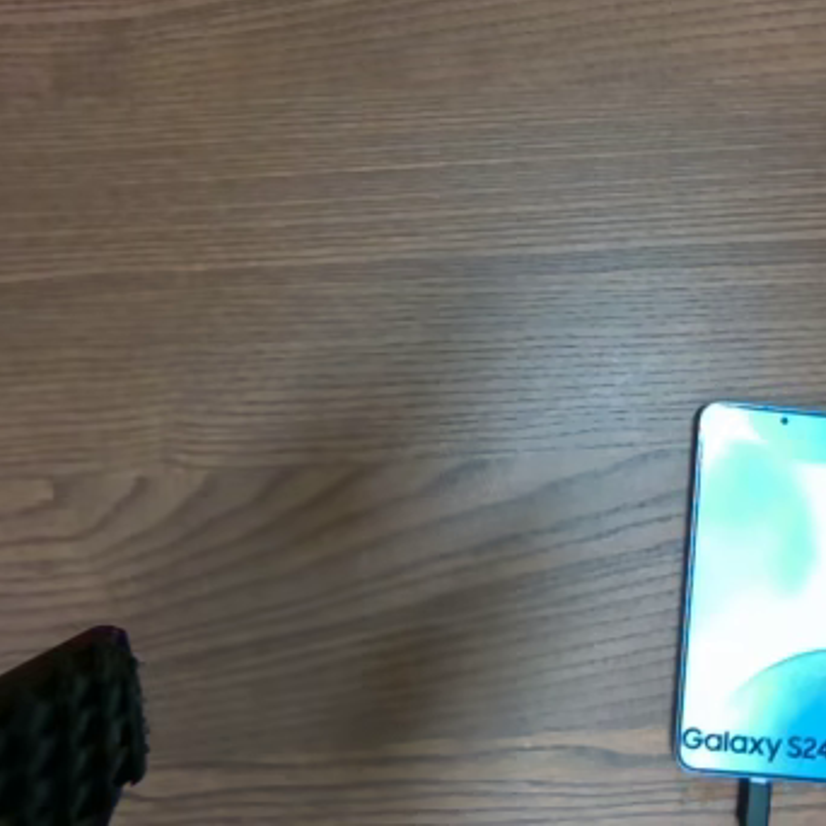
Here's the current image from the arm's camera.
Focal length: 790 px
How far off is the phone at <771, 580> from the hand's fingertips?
Approx. 10.8in.

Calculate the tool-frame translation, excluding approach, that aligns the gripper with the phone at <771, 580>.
Right by 4.3in and down by 5.9in.

